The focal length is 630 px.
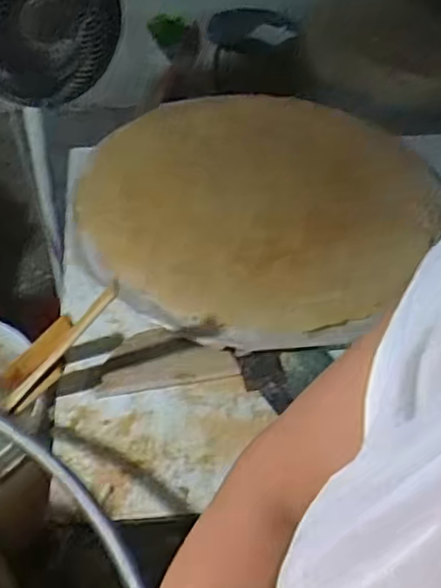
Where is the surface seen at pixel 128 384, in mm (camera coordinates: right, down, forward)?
(-134, 131, 921)

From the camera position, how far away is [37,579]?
1.849ft

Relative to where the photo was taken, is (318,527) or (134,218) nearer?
(318,527)

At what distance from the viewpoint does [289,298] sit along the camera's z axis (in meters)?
0.997

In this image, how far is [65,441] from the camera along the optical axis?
0.850 meters

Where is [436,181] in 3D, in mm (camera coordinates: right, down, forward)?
(416, -216, 1234)

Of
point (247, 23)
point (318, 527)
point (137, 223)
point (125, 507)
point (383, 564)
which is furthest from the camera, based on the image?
point (247, 23)

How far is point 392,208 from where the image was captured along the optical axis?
1.134 metres

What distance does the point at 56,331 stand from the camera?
34.48 inches

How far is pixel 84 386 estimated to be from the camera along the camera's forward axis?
0.916 metres

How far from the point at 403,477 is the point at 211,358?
656 mm

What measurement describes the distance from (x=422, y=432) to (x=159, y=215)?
0.823m

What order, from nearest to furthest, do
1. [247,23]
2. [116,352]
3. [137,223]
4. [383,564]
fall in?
1. [383,564]
2. [116,352]
3. [137,223]
4. [247,23]

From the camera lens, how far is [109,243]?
101.3 cm

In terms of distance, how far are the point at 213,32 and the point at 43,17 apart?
1.155 meters

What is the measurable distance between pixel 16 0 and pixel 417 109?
0.961m

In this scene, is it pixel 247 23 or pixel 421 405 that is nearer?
pixel 421 405

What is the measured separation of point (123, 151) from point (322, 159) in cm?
37.6

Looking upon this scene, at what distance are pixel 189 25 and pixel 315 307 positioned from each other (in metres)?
1.323

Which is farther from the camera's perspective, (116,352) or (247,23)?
(247,23)

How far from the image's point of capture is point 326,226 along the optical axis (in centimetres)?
109.2

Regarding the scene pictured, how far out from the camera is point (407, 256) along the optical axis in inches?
41.86

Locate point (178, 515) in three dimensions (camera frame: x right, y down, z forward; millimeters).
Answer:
(-53, 276, 800)
